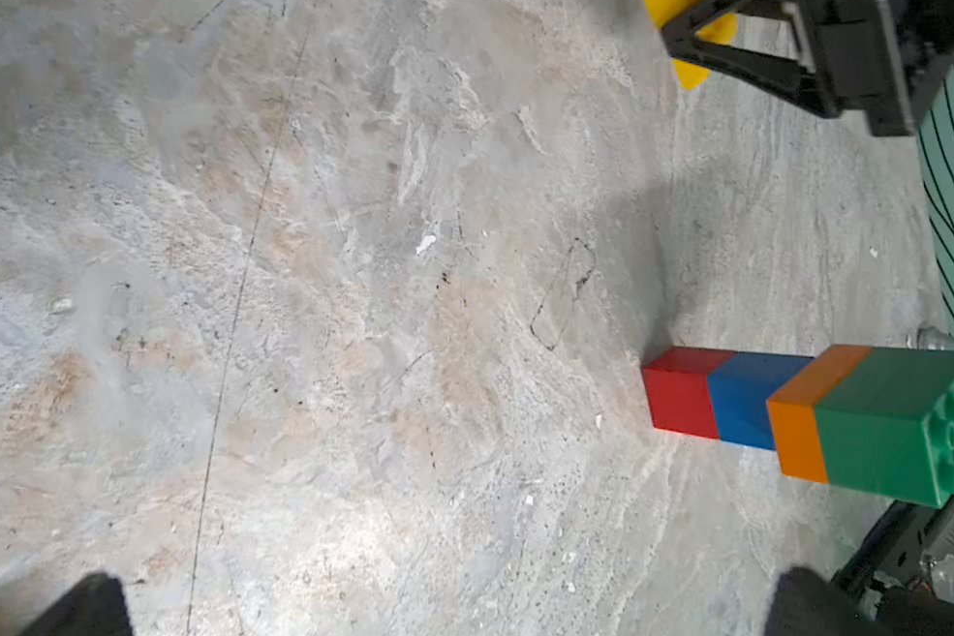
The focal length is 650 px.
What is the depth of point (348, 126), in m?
0.26
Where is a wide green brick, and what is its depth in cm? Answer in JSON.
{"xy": [907, 436], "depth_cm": 23.6}
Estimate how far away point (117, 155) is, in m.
0.21
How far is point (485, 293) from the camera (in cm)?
29.1
